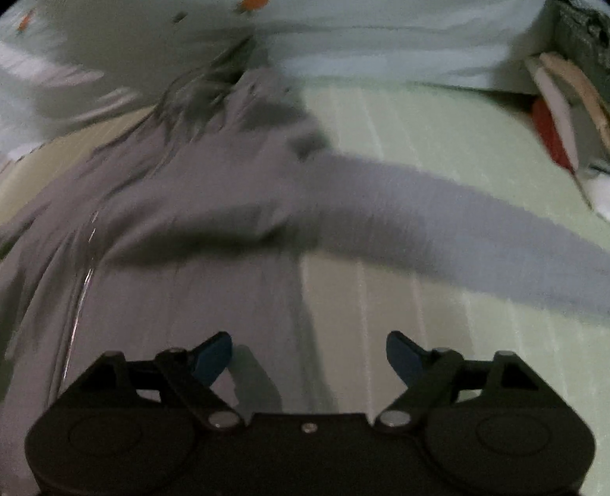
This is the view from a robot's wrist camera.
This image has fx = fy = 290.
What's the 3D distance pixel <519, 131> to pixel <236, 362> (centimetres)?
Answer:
44.1cm
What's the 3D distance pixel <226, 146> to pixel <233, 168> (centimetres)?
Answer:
3.9cm
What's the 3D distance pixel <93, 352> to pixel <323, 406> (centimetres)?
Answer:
14.1cm
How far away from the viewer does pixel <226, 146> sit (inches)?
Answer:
9.6in
